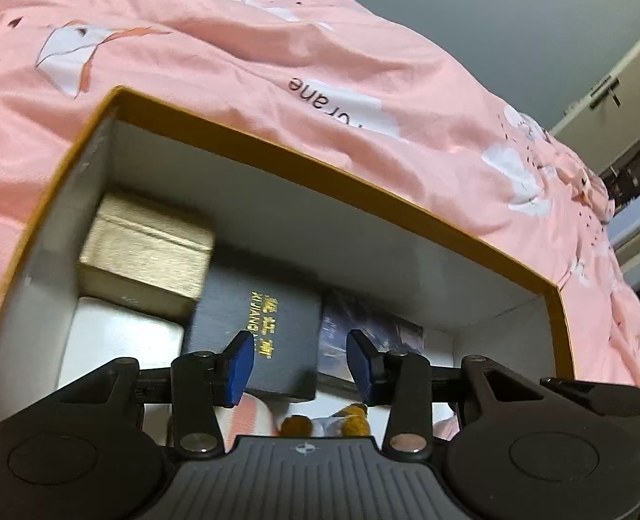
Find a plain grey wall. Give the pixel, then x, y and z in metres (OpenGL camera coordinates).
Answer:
(518, 7), at (0.993, 1.219, -1.200)

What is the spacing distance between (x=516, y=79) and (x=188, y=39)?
6.056 ft

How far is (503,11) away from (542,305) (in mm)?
1766

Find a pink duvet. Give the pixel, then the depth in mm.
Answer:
(256, 60), 322 mm

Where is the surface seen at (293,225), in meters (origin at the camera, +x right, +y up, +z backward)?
(-0.013, 0.017, -0.173)

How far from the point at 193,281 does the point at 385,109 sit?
33.0cm

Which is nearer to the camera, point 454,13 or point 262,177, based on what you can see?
point 262,177

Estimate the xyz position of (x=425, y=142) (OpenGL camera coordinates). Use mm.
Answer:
(133, 145, -412)

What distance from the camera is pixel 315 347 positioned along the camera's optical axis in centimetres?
19.3

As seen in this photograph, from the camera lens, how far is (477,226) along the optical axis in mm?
371

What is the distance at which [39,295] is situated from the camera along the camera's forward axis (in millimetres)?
85

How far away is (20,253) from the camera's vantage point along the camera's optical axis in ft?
0.217

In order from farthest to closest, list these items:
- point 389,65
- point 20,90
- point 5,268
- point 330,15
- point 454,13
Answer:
point 454,13, point 330,15, point 389,65, point 20,90, point 5,268

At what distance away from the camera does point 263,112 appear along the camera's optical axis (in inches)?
11.05

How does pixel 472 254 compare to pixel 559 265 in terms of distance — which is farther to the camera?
pixel 559 265

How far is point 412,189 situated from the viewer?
32.0 cm

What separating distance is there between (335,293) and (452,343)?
0.443 feet

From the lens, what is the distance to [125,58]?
0.200 metres

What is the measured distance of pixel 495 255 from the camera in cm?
18.8

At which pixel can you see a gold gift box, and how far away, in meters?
(146,250), 0.139 meters
